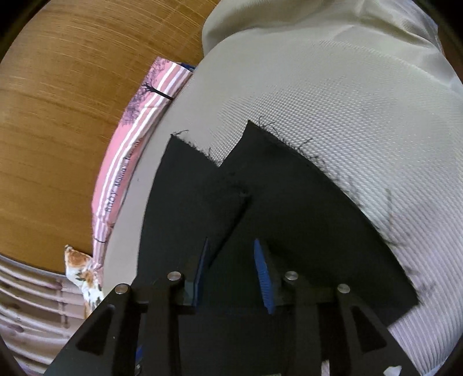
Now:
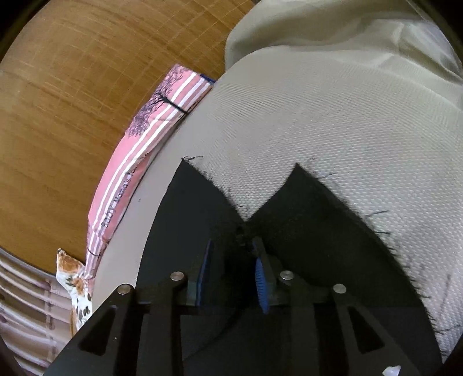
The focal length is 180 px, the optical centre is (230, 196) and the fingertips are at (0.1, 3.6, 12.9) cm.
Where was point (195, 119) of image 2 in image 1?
[180, 102]
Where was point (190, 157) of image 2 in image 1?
[178, 132]
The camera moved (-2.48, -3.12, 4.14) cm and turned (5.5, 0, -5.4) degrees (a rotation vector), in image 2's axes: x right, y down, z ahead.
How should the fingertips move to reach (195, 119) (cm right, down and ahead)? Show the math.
Same point in image 1: (180, 102)
Lens distortion: too large to triangulate
Depth ≈ 30.7 cm
Right of the camera ≈ -6.6 cm
Down from the camera ≈ -14.3 cm
Offset = (right, down, depth) − fingertips = (-6.6, -14.3, 30.7) − (0.1, 3.6, 12.9) = (-6.7, -17.9, 17.8) cm
Is that point where the fingertips would close? no
